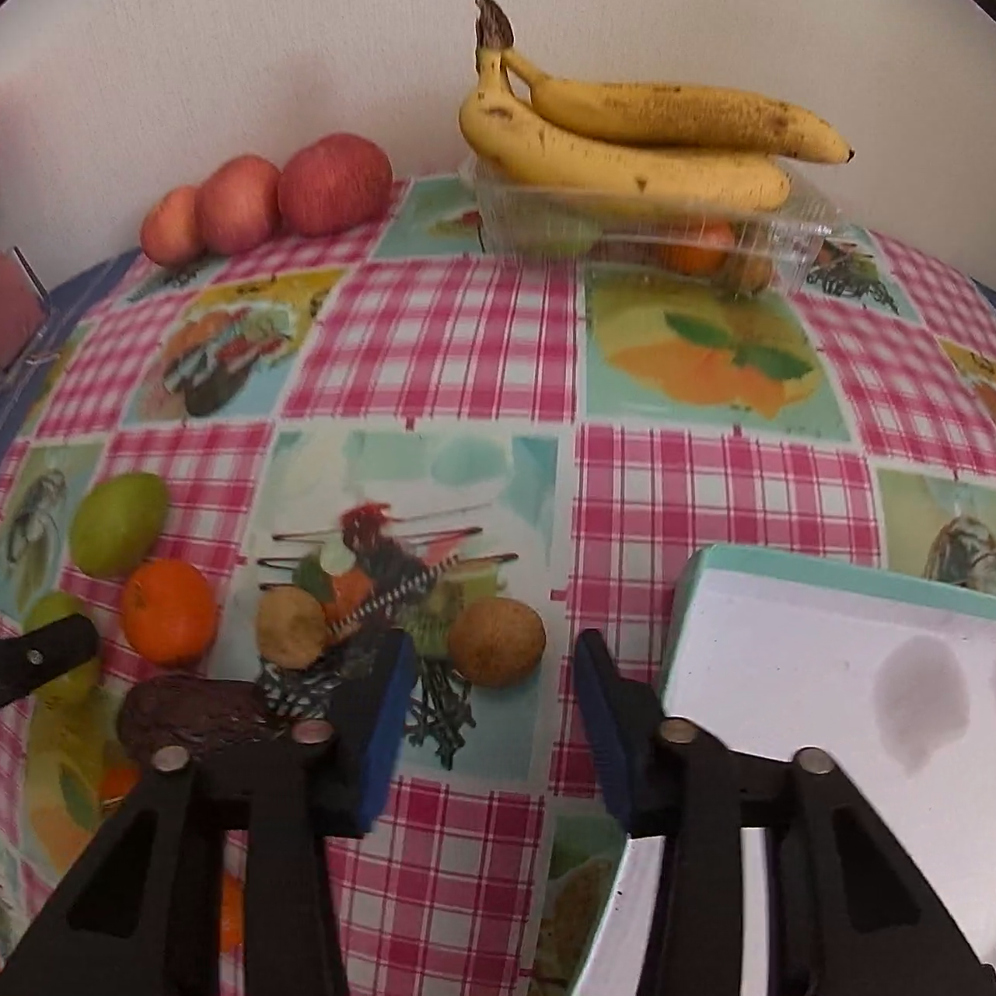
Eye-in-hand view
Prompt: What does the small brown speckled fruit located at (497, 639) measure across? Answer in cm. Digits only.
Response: 2.6

